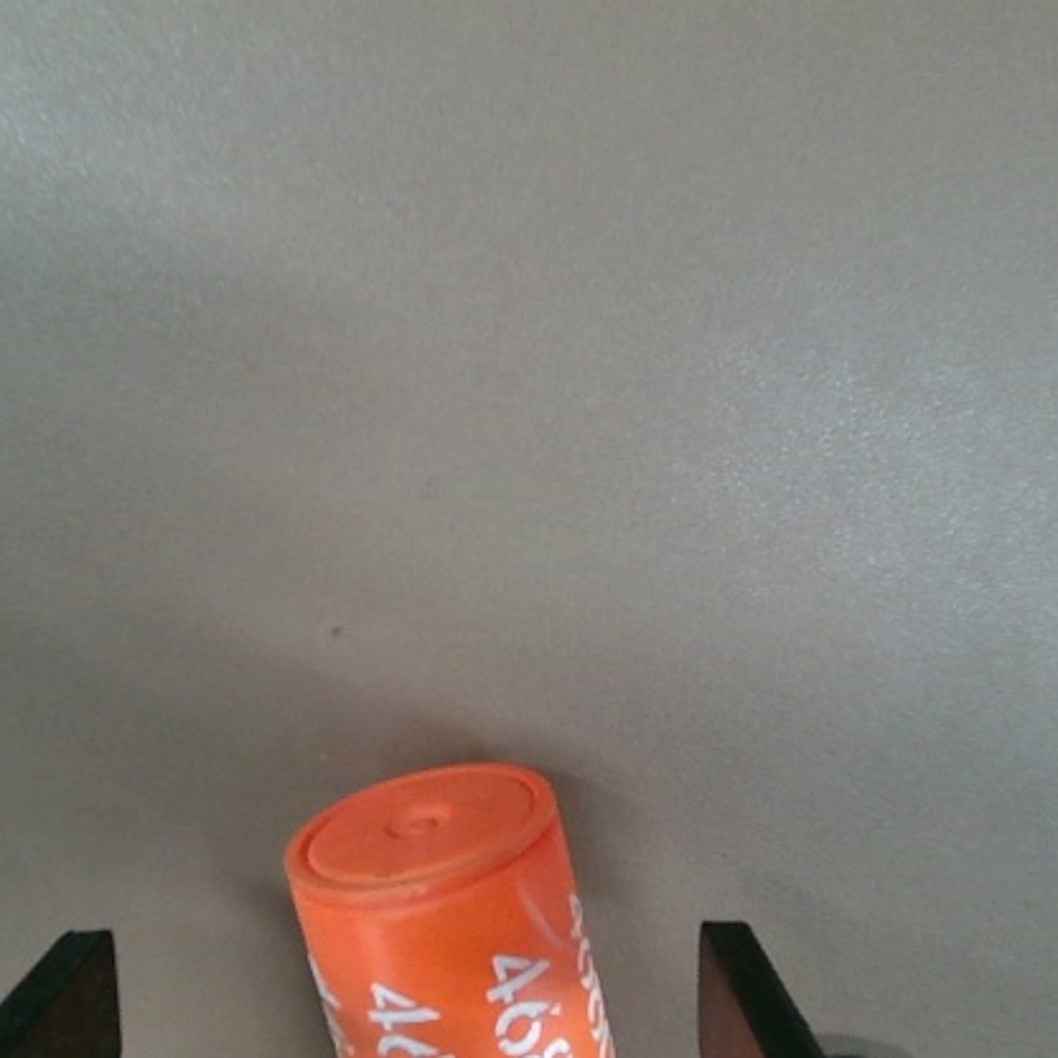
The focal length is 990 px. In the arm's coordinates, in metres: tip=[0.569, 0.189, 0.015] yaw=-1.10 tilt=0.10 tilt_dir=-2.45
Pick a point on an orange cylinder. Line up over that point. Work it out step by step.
Orange cylinder: at (464, 972)
Where the gripper would land: (414, 948)
Error right in the picture ≈ 0.008 m
Error up in the picture ≈ 0.007 m, after correcting for the viewing angle (in raw pixels, the point is below the landing spot)
Picture right, in the arm's axes = (cos(yaw), sin(yaw)) = (cos(-1.10), sin(-1.10)) = (0.454, -0.891)
Picture up, in the arm's axes = (-sin(yaw), cos(yaw)) = (0.891, 0.454)
Move = error right × picture right + error up × picture up = 0.008 × (0.454, -0.891) + 0.007 × (0.891, 0.454) = (0.010, -0.004) m
New position = tip + move = (0.569, 0.189) + (0.010, -0.004) = (0.579, 0.185) m
Length of the move = √(0.010² + (-0.004)²) = 0.011 m
Lined up before moving (within 0.02 m)? 0.011 < 0.02, so yes
